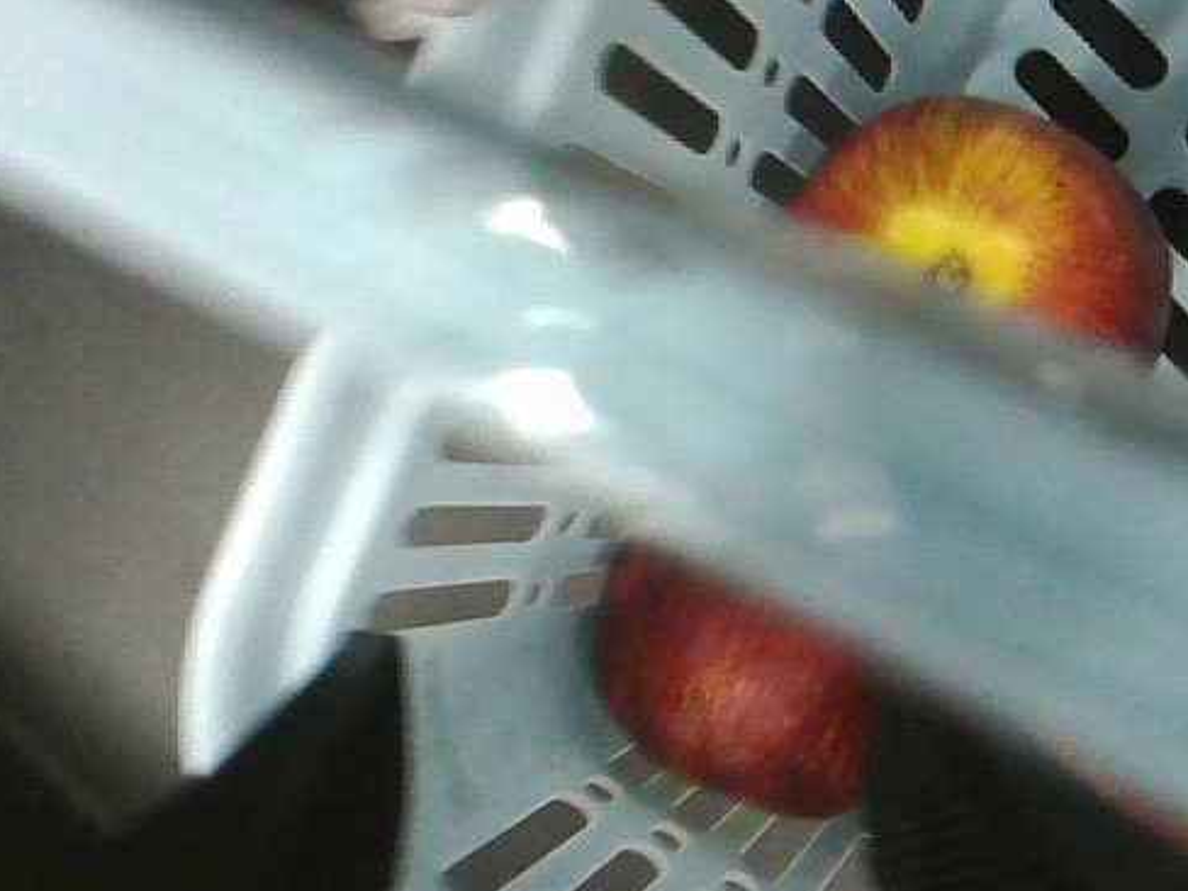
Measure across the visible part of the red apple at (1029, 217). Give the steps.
Physical span ≈ 7.0 cm
Endpoints: (846, 141), (1170, 276)
Apparent span = √((1170 − 846)² + (276 − 141)²) = 351 px
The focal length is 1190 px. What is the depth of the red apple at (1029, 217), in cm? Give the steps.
Depth = focal length × physical span / apparent span = 1190 × 7.0 / 351 = 23.7 cm
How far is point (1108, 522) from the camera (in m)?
0.063
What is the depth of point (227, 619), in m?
0.193
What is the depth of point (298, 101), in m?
0.069
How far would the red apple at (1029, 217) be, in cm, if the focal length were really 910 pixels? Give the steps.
Depth = focal length × physical span / apparent span = 910 × 7.0 / 351 = 18.1 cm
